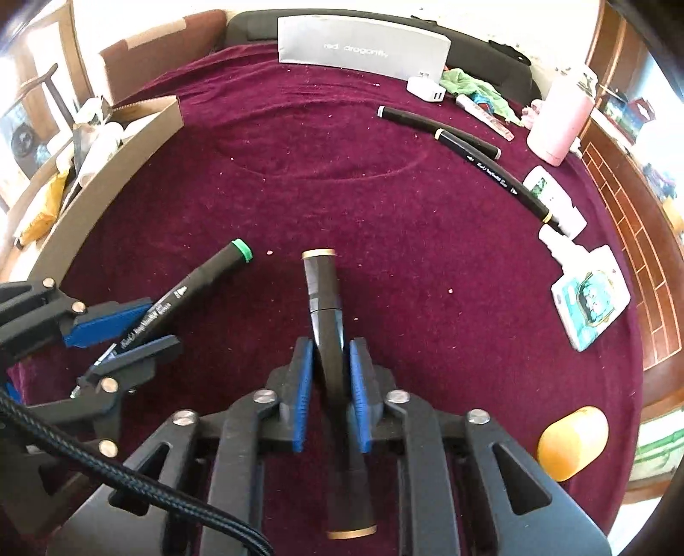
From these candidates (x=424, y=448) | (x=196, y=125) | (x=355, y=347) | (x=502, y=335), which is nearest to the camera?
(x=424, y=448)

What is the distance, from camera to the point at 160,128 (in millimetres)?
197

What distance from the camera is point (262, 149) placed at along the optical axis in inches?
8.02

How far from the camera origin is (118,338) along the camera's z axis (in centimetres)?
10.4

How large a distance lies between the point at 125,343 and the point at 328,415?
0.105 metres

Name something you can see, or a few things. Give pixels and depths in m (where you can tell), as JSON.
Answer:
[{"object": "maroon cloth", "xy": [342, 193], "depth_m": 0.179}, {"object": "cardboard box", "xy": [107, 171]}, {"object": "orange-yellow container", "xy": [573, 443]}, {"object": "grey box", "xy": [364, 47]}, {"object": "tissue pack", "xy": [592, 300]}]

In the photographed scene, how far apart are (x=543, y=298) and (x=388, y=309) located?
0.126m

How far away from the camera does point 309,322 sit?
133mm

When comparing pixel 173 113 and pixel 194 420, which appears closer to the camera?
pixel 194 420

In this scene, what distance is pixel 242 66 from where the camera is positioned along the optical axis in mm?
345

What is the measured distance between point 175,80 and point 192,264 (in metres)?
0.424

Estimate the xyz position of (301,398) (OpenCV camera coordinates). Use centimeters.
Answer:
(-0.9, 3.7, 7.8)

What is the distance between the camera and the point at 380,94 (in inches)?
11.30

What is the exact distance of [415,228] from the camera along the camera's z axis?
16.8cm

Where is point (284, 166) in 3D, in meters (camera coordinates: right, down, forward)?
(-0.035, -0.090, 0.192)

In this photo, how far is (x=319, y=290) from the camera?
12.2 centimetres

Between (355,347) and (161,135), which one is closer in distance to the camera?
(355,347)

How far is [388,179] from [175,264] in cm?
16.4
